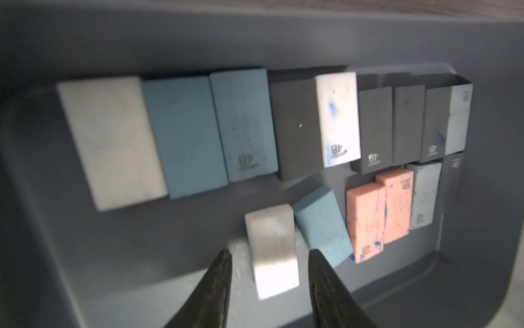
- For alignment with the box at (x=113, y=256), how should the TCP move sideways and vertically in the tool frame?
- left by 0.070 meters; up by 0.013 meters
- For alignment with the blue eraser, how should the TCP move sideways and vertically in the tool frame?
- right by 0.030 meters; up by 0.011 meters
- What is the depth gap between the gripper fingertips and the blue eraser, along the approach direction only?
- 0.012 meters
